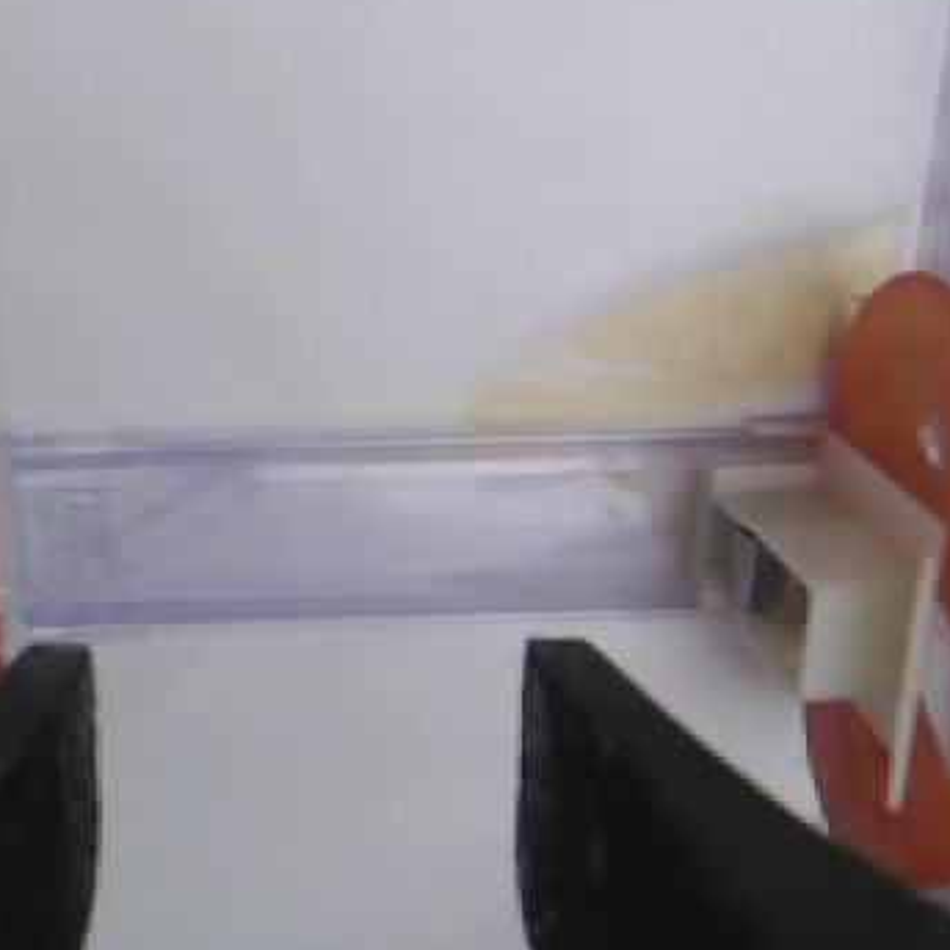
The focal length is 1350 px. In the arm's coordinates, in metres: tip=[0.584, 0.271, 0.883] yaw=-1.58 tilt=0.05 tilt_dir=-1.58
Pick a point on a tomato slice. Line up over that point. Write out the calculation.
Tomato slice: at (926, 388)
Where the gripper would land: (265, 354)
Error right in the picture: about 0.092 m
Error up in the picture: about 0.004 m
Picture right, in the arm's axes = (cos(yaw), sin(yaw)) = (cos(-1.58), sin(-1.58)) = (-0.009, -1.000)
Picture up, in the arm's axes = (-sin(yaw), cos(yaw)) = (1.000, -0.009)
Move = error right * picture right + error up * picture up = 0.092 * (-0.009, -1.000) + 0.004 * (1.000, -0.009) = (0.003, -0.092) m
Target = tip + move = (0.584, 0.271) + (0.003, -0.092) = (0.587, 0.179) m
Length of the move = sqrt(0.003^2 + (-0.092)^2) = 0.092 m
Lined up to begin with (within 0.02 m)? 0.092 >= 0.02, so no
